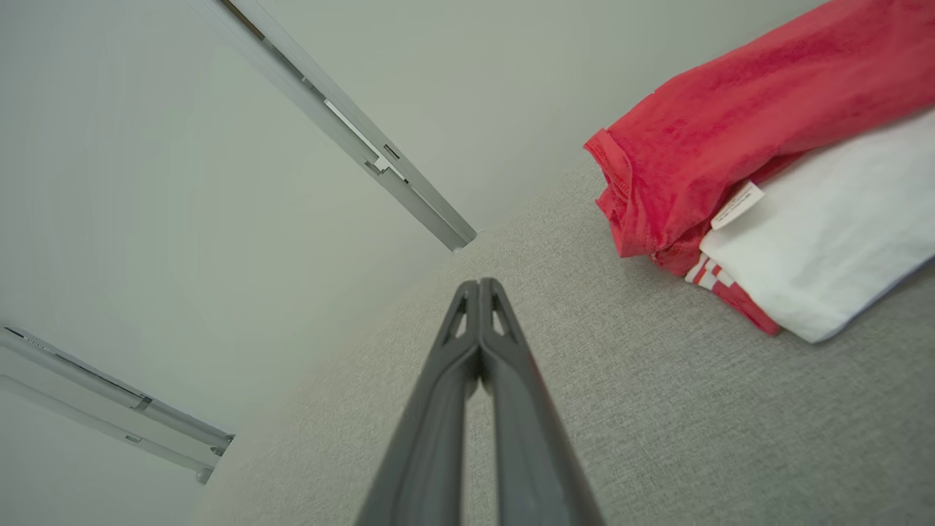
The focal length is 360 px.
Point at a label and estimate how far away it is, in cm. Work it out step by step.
Position in the image: (751, 194)
Edge pixels: (715, 229), (757, 187)
Size in the image = sqrt((757 - 715)^2 + (229 - 187)^2) = 59 px
Actual size: about 2.7 cm
Depth = focal length * actual size / size in the image = 360 * 2.7 / 59 = 16.5 cm
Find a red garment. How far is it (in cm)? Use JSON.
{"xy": [833, 75], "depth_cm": 17.6}
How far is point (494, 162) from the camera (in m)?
0.714
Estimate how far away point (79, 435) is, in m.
0.852
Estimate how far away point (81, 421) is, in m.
0.874
